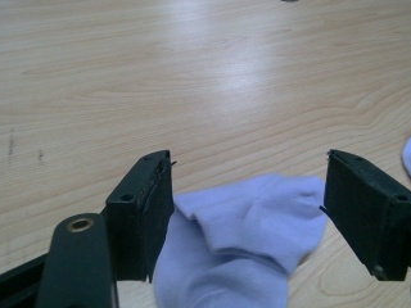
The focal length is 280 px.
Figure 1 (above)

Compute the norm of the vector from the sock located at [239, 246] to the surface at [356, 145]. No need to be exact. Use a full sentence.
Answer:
Between the sock located at [239, 246] and the surface at [356, 145], the distance is 6 in.
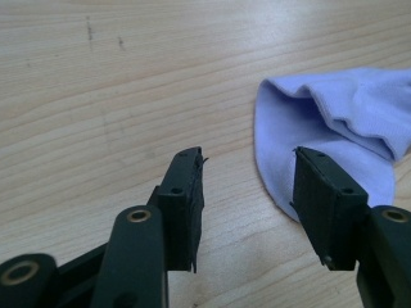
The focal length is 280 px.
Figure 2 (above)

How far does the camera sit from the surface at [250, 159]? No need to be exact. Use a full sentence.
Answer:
Looking through the camera, the surface at [250, 159] is about 6 in away.
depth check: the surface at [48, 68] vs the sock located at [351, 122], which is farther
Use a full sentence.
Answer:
Of the two, the surface at [48, 68] and the sock located at [351, 122], the farther is the surface at [48, 68].
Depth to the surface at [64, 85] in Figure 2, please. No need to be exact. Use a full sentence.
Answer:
The surface at [64, 85] in Figure 2 lies at roughly 7 in from the camera.
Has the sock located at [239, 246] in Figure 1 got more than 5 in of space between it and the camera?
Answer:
Yes.
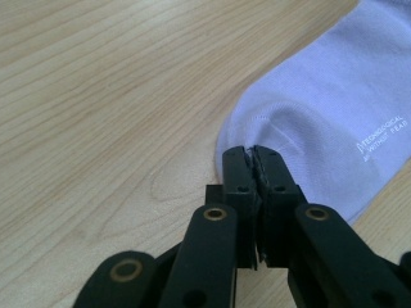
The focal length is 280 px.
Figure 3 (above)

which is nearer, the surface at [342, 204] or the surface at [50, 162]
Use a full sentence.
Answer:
Of the surface at [342, 204] and the surface at [50, 162], the shallower in depth is the surface at [342, 204].
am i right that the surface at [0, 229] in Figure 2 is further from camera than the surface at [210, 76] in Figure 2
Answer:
No.
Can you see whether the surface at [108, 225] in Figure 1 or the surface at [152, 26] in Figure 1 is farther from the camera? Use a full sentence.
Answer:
In terms of distance to the camera, between the surface at [108, 225] in Figure 1 and the surface at [152, 26] in Figure 1 the larger belongs to the surface at [152, 26] in Figure 1.
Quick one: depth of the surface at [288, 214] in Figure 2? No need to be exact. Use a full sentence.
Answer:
The camera sees the surface at [288, 214] in Figure 2 at a depth of 6 in.
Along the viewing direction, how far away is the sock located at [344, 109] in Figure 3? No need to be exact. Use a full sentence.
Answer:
The sock located at [344, 109] in Figure 3 appears at a camera distance of 5 in.
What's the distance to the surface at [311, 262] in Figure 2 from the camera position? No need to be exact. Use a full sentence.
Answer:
Looking through the camera, the surface at [311, 262] in Figure 2 is about 5 in away.
